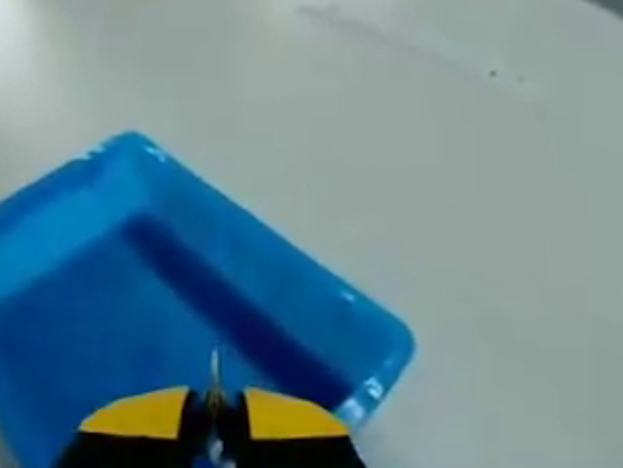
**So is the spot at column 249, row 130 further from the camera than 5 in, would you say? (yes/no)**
Yes.

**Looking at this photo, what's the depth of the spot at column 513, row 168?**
29.8 cm.

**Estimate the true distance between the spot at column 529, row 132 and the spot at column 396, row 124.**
12.1 cm.

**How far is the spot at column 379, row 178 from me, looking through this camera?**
27.7 cm.

